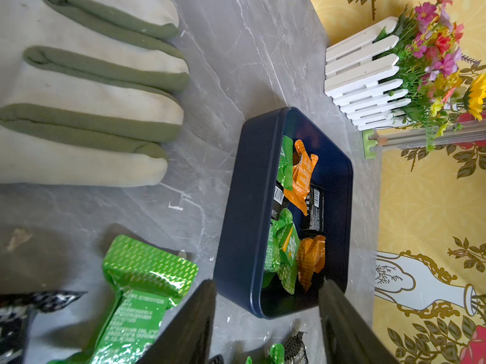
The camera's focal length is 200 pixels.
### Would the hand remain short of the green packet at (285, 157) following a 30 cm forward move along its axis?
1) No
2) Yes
1)

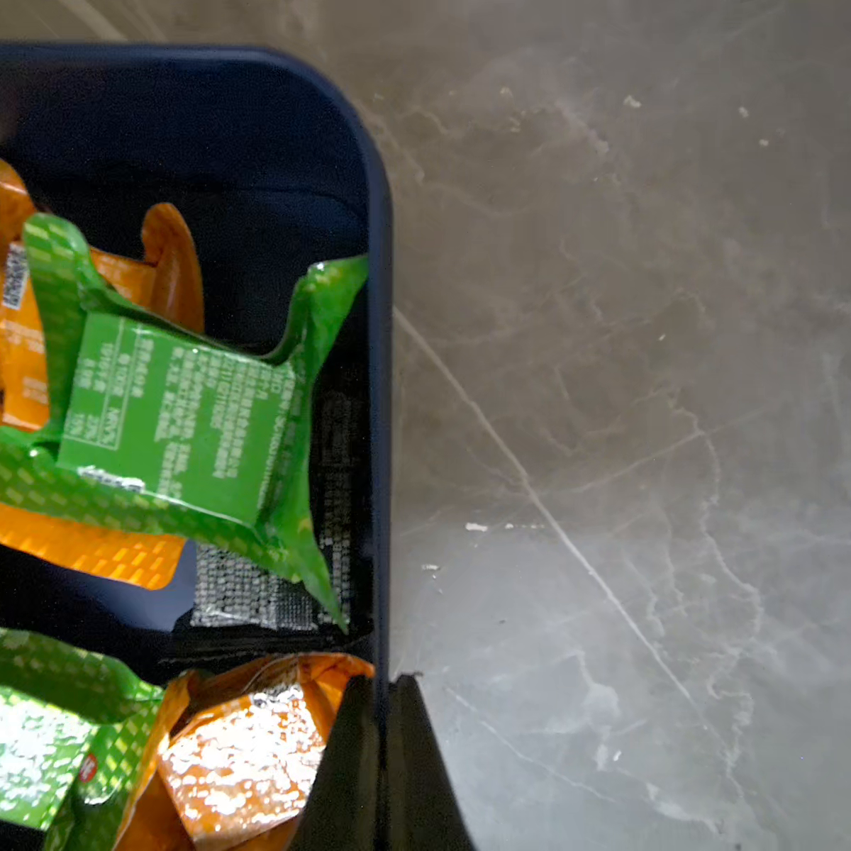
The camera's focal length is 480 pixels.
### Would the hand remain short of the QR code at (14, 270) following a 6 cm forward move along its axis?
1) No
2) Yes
1)

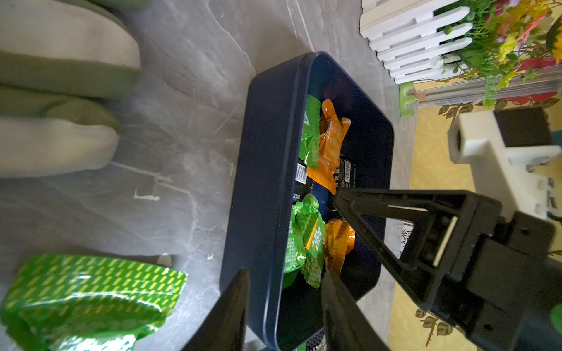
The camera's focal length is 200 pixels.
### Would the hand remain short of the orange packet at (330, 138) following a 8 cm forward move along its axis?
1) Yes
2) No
1)

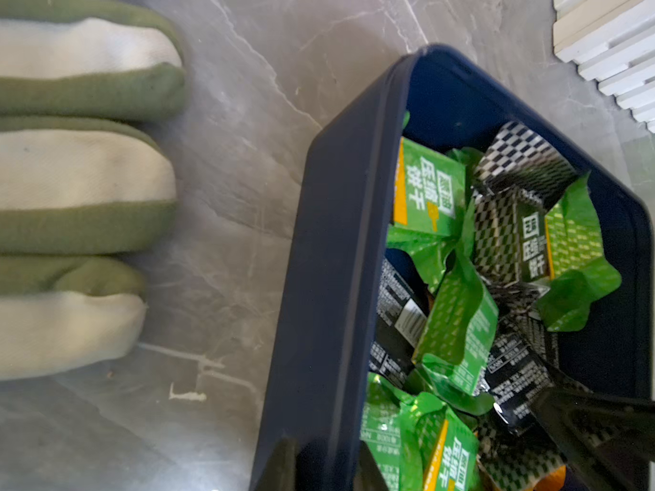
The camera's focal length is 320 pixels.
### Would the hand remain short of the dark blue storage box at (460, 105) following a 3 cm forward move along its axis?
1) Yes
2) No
1)

